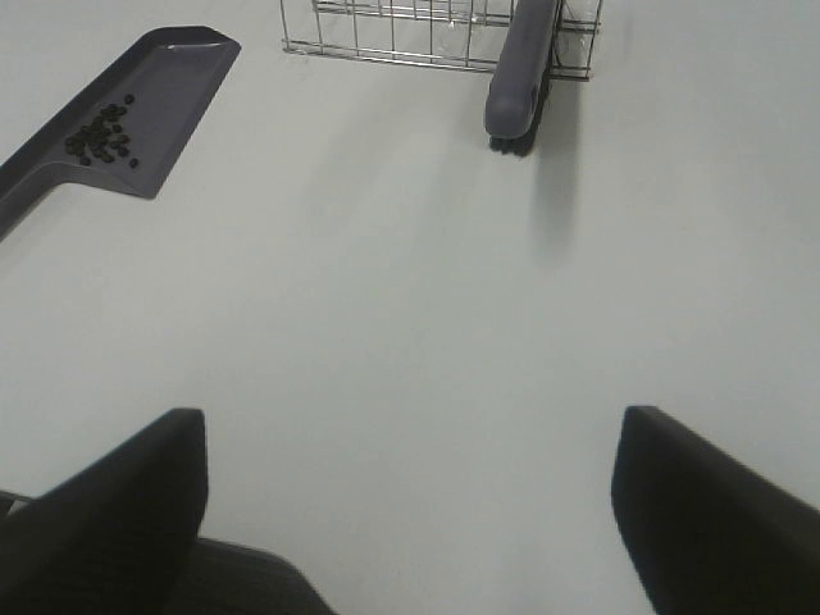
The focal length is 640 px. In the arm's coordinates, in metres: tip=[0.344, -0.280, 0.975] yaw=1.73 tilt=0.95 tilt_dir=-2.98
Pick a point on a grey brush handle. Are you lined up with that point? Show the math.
Grey brush handle: pixel (525, 54)
Going straight down, the gripper lands at: (401, 613)
Offset right in the image: about 0.076 m
Offset up in the image: about 0.298 m
Image right, in the arm's axes = (cos(yaw), sin(yaw)) = (cos(1.73), sin(1.73)) = (-0.159, 0.987)
Image up, in the arm's axes = (-sin(yaw), cos(yaw)) = (-0.987, -0.159)
Move = offset right * image right + offset up * image up = 0.076 * (-0.159, 0.987) + 0.298 * (-0.987, -0.159) = (-0.306, 0.028) m
Goal = tip + move = (0.344, -0.280) + (-0.306, 0.028) = (0.038, -0.252) m
Length of the move = sqrt((-0.306)^2 + 0.028^2) = 0.307 m
Lined up (within 0.02 m)? 0.307 >= 0.02, so no
